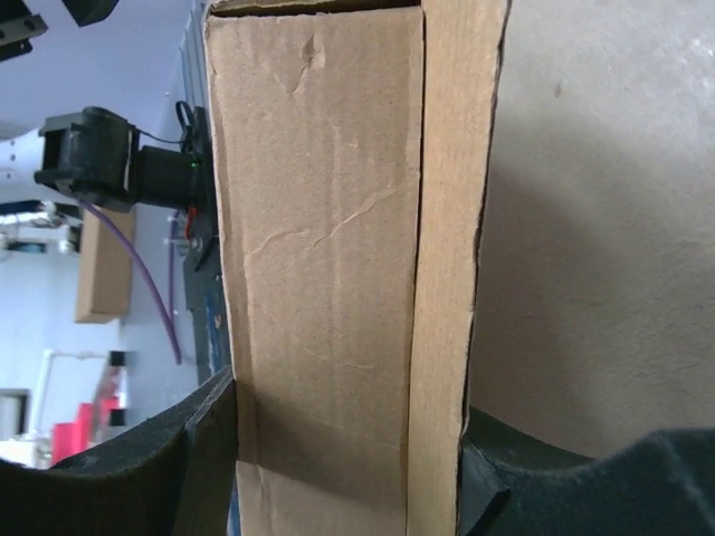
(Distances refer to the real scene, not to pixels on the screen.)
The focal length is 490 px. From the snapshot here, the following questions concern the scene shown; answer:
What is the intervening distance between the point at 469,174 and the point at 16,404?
3.898 metres

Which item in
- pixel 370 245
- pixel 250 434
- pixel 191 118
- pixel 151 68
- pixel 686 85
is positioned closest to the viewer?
pixel 370 245

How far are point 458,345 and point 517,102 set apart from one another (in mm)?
133

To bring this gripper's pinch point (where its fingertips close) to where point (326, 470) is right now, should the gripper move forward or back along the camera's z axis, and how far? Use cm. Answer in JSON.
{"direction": "back", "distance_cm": 3.2}

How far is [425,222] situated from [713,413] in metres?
0.095

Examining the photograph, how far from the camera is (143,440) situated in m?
0.082

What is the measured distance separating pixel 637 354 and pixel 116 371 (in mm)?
949

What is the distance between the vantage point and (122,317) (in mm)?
981

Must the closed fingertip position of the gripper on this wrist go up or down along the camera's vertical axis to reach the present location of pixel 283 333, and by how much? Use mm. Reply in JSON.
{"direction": "up", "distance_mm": 23}

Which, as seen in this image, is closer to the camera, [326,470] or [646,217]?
[326,470]

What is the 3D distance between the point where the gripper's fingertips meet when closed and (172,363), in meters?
0.499

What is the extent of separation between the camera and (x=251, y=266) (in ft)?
0.331

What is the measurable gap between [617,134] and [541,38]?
5.1 centimetres

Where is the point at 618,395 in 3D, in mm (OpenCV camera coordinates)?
(76, 37, 145)

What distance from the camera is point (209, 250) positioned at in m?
0.484

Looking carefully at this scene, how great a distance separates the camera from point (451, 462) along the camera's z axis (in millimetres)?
84

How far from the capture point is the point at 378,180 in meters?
0.091

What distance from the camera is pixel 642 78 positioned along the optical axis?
147 millimetres

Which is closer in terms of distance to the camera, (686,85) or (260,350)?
(260,350)

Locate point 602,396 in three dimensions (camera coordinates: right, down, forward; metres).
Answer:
(0.073, 0.039, 0.149)

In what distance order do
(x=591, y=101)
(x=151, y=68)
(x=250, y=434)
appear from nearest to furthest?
(x=250, y=434) → (x=591, y=101) → (x=151, y=68)

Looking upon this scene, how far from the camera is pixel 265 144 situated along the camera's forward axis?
93 mm

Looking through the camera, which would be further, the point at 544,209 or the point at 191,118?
the point at 191,118

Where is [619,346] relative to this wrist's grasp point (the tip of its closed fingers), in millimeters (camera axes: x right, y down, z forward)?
(88, -14, 1)

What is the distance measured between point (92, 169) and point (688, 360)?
1.517 ft

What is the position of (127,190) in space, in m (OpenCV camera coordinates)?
(-0.227, -0.077, 0.465)

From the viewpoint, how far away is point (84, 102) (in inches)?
28.55
